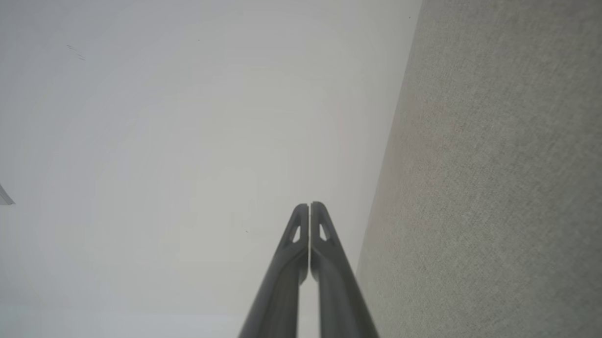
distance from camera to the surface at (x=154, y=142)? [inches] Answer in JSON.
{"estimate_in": 20.6}
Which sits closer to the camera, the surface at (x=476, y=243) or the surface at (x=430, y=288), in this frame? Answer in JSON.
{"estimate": "surface at (x=476, y=243)"}
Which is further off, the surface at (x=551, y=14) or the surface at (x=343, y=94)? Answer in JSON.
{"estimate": "surface at (x=343, y=94)"}
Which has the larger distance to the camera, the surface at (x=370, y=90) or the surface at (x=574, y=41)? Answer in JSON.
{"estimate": "surface at (x=370, y=90)"}
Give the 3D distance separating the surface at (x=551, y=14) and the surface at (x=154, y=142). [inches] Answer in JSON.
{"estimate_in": 23.8}
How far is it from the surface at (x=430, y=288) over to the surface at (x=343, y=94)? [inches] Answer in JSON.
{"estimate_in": 14.7}
